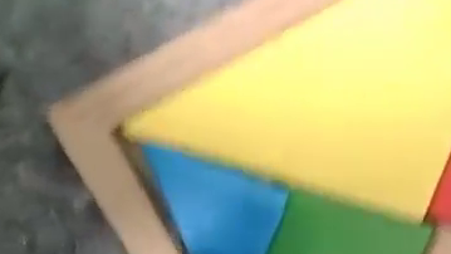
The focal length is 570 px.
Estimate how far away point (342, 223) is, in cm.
13.0
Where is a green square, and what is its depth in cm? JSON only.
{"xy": [374, 249], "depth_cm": 13.2}
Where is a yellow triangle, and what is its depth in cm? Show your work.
Pixel: (346, 108)
Endpoints: (337, 3), (438, 181)
Size in pixels = √((438 - 337)² + (181 - 3)²) = 205 px
Real size ≈ 4.4 cm
Depth = focal length × real size / size in pixels = 570 × 4.4 / 205 = 12.2 cm
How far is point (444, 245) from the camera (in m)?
0.13
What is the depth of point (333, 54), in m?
0.12
